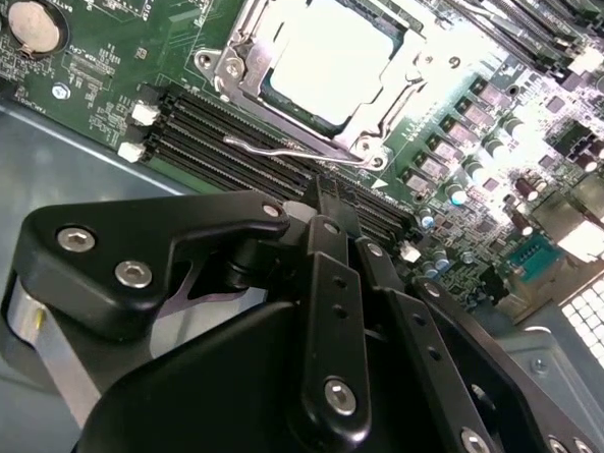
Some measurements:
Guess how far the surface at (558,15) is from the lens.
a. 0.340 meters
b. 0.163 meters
b
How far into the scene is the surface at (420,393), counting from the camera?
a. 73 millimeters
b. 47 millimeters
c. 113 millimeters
a
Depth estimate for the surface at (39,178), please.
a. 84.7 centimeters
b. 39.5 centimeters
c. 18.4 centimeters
c
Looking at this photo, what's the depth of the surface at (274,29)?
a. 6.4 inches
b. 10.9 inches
a
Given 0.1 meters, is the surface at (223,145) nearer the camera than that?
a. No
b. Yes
a
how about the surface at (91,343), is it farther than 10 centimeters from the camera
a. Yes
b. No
b
